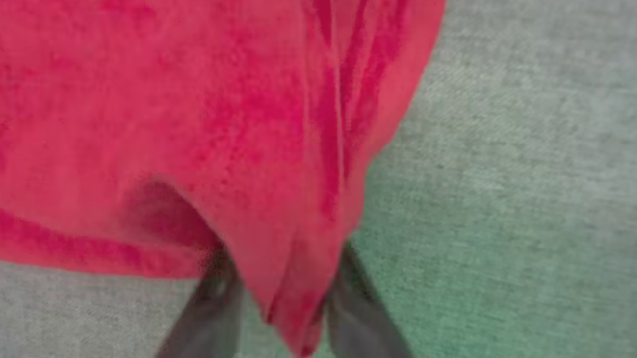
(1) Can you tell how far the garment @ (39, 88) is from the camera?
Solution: 8.7 cm
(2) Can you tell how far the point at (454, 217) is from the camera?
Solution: 9.5 cm
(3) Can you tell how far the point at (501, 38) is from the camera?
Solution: 8.8 cm
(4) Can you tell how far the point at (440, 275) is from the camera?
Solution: 9.8 cm
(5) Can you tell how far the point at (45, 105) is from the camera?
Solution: 8.8 cm
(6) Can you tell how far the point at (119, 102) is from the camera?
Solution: 8.6 cm
